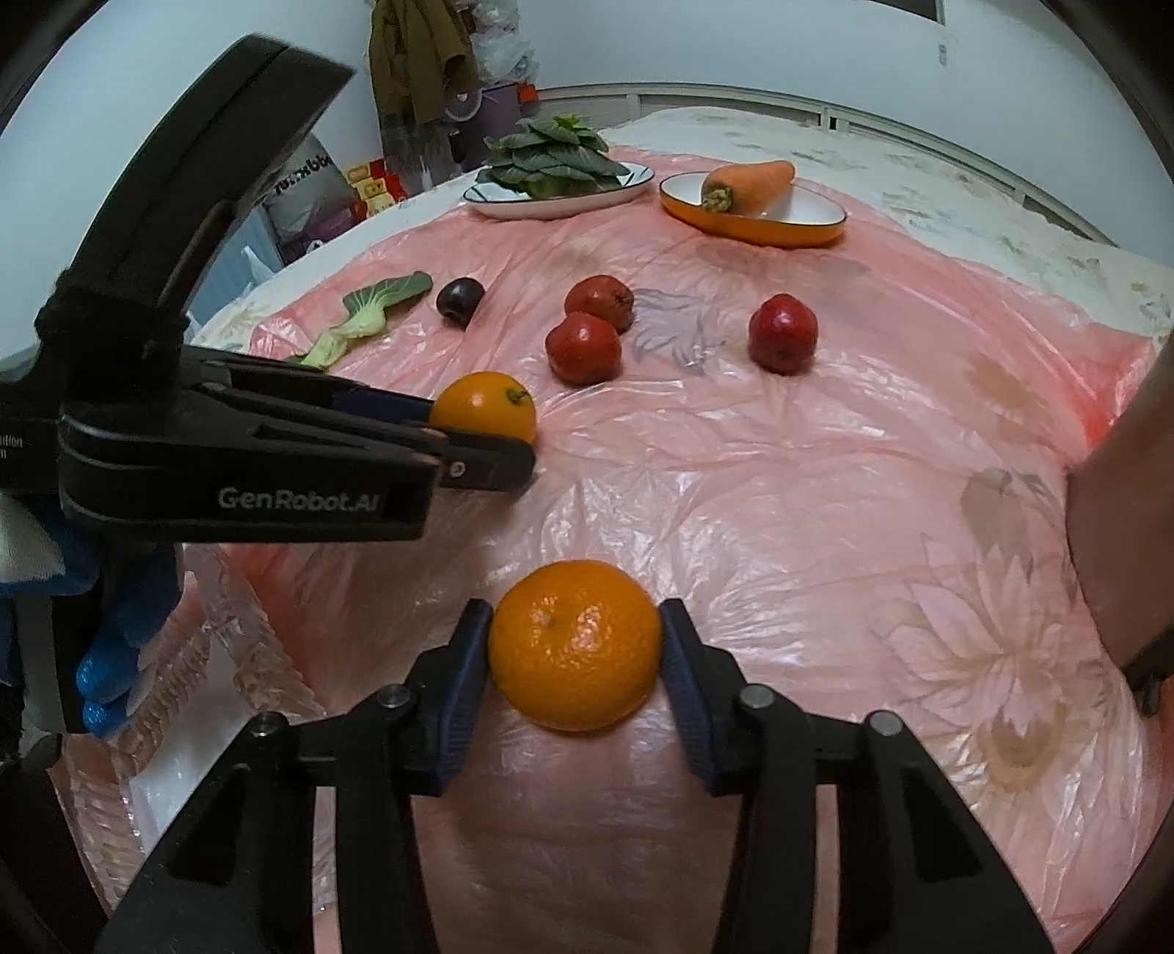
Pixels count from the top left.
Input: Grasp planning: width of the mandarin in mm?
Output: 42
